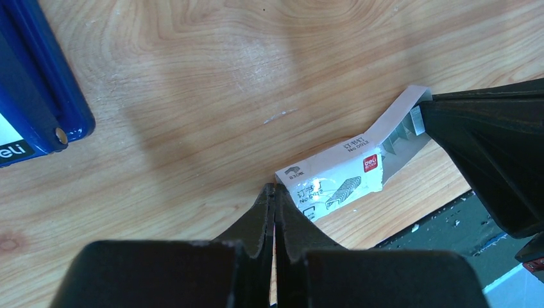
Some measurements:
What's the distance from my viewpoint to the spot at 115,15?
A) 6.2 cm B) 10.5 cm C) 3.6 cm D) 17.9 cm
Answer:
B) 10.5 cm
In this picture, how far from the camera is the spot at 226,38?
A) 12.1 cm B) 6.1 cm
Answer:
A) 12.1 cm
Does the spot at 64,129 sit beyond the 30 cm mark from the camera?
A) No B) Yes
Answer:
A) No
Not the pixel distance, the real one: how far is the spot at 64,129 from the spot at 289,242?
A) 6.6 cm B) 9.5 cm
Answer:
B) 9.5 cm
